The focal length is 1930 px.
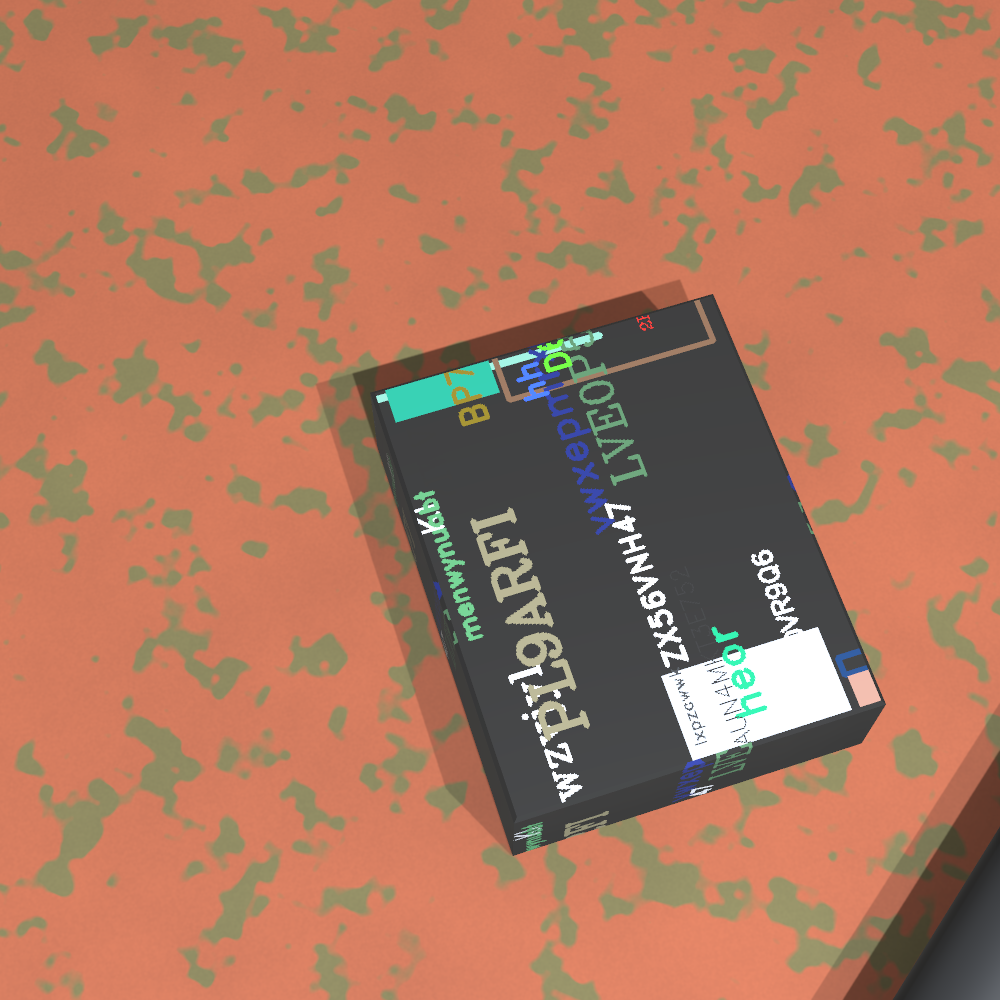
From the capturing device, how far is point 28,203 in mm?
427

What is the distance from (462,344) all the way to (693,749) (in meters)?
0.110

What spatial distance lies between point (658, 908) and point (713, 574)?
0.064 meters

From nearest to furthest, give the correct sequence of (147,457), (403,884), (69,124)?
(403,884)
(147,457)
(69,124)

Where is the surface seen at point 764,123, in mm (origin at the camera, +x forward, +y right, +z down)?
(436, 60, -85)

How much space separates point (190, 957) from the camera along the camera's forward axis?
36.2 cm

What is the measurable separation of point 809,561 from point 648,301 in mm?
81

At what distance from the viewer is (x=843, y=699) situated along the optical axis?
0.354m

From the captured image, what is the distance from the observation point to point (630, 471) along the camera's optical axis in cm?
37.2

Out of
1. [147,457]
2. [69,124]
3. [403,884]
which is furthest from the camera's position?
[69,124]

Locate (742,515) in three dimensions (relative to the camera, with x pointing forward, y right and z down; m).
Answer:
(0.369, 0.046, 0.003)

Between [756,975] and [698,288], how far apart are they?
147 millimetres

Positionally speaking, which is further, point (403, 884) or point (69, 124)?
point (69, 124)

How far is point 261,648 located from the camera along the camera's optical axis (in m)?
0.387

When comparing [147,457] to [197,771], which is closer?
[197,771]

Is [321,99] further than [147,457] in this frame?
Yes

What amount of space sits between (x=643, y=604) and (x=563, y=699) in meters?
0.024

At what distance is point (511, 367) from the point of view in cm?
38.1

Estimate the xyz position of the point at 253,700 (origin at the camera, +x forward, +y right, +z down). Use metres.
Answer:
(0.382, -0.049, 0.040)

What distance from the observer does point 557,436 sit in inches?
14.76

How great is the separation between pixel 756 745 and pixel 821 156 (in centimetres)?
14.9

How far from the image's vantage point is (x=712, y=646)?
1.175 feet

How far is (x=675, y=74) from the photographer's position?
1.448 ft
